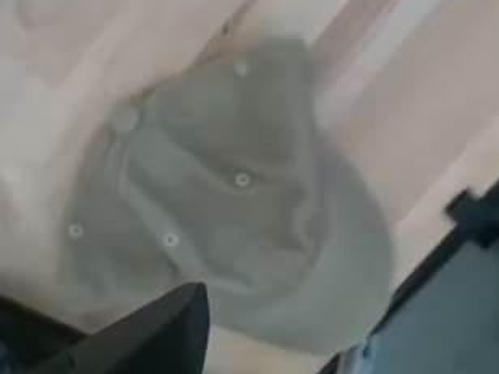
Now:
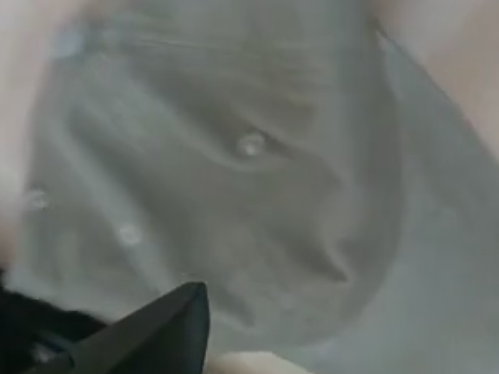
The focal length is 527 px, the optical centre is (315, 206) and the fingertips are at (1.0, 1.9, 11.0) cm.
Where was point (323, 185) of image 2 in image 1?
[289, 199]
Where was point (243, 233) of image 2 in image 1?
[240, 232]
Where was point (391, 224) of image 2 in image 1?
[326, 220]
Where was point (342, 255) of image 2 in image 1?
[307, 237]
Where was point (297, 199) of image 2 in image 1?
[271, 209]
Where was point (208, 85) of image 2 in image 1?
[216, 145]
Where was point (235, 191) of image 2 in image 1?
[234, 207]
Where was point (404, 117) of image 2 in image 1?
[324, 162]
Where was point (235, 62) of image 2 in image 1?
[235, 131]
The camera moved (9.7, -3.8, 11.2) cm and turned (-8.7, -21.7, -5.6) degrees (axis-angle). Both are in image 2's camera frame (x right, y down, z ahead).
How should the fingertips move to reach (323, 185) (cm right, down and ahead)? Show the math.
Match in image 1: (289, 199)
Lens distortion: small
Corrected for the turn = (289, 199) rotated by (8.7, 21.7, 5.6) degrees = (501, 122)
Parallax in x = 501 - 323 = 178 px
Pixels from centre = 501 - 315 = 186 px
Depth = (focal length * move right - pixels from centre * move ahead) / parallax = (527 * 9.7 - 186 * 11.2) / 178 = (5111.9 - 2083.2) / 178 = 3028.7 / 178 = 17.0 cm
Right of the camera = (x - centre x) * depth / focal length = (323 - 315) * 17.0 / 527 = 0.3 cm
Down from the camera = (y - centre y) * depth / focal length = (185 - 206) * 17.0 / 527 = -0.7 cm
From the fingertips = (right, down, depth) - fingertips = (0.3, -0.7, 17.0) - (1.0, 1.9, 11.0) = (-0.7, -2.6, 6.0) cm
Between the fingers? no
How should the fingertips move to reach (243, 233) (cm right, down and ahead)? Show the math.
Match in image 1: (240, 232)
Lens distortion: small
Corrected for the turn = (240, 232) rotated by (8.7, 21.7, 5.6) degrees = (444, 153)
Parallax in x = 444 - 243 = 201 px
Pixels from centre = 444 - 315 = 129 px
Depth = (focal length * move right - pixels from centre * move ahead) / parallax = (527 * 9.7 - 129 * 11.2) / 201 = (5111.9 - 1444.8) / 201 = 3667.1 / 201 = 18.2 cm
Right of the camera = (x - centre x) * depth / focal length = (243 - 315) * 18.2 / 527 = -2.5 cm
Down from the camera = (y - centre y) * depth / focal length = (233 - 206) * 18.2 / 527 = 0.9 cm
From the fingertips = (right, down, depth) - fingertips = (-2.5, 0.9, 18.2) - (1.0, 1.9, 11.0) = (-3.5, -1.0, 7.2) cm
Between the fingers? no
